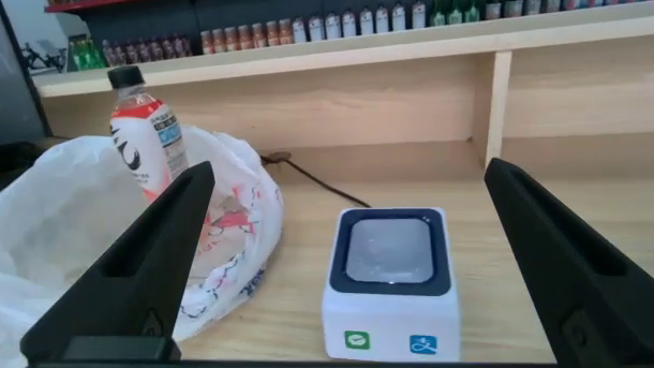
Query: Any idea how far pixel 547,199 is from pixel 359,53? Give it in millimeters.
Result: They're about 401 millimeters apart.
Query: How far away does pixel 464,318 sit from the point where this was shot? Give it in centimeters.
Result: About 29.4 centimeters from the camera.
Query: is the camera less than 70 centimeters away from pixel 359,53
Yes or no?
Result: yes
